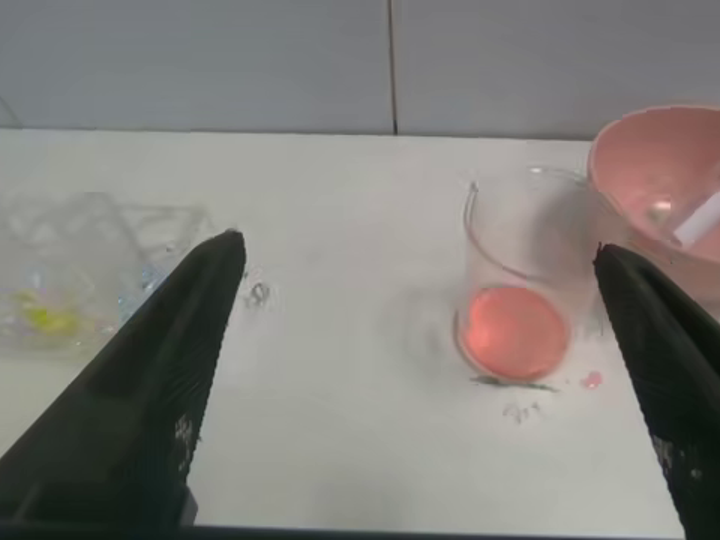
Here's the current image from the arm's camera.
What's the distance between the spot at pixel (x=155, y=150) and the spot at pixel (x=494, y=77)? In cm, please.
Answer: 32.5 centimetres.
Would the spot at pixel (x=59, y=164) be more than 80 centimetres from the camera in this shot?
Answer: Nope.
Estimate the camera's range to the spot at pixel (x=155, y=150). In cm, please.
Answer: 48.3 centimetres.
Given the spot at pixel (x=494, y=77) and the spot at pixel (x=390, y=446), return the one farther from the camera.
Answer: The spot at pixel (x=494, y=77).
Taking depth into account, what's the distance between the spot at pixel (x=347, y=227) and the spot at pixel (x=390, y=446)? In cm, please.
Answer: 18.0 centimetres.
